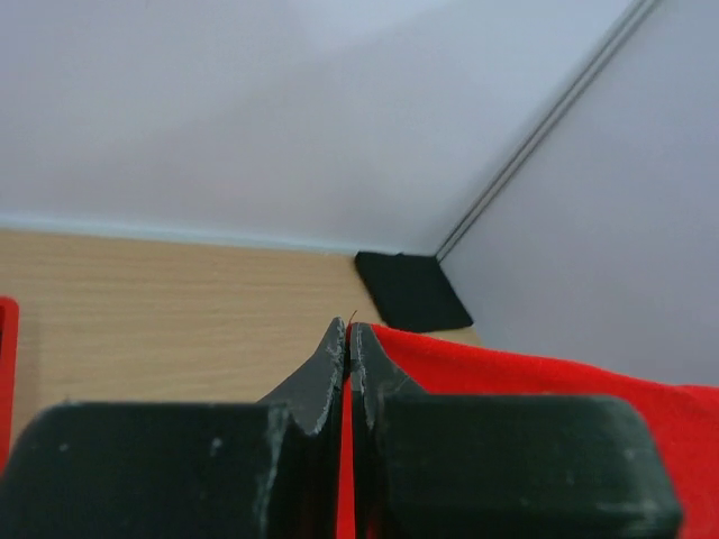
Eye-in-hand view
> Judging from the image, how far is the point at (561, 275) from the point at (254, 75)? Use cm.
Going straight from the point at (561, 275) to the point at (254, 75) covers 73.0 centimetres.
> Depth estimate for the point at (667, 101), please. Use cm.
Relative to the camera, the point at (667, 101) sits at a depth of 80.4 centimetres.
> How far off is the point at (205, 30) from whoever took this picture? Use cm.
Seen from the camera, the point at (205, 30) lies at a depth of 59.6 centimetres.
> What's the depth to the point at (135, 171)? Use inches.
Seen from the camera, the point at (135, 171) lies at a depth of 27.9 inches.
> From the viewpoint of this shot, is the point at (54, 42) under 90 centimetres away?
Yes
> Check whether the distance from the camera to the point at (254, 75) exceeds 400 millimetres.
Yes
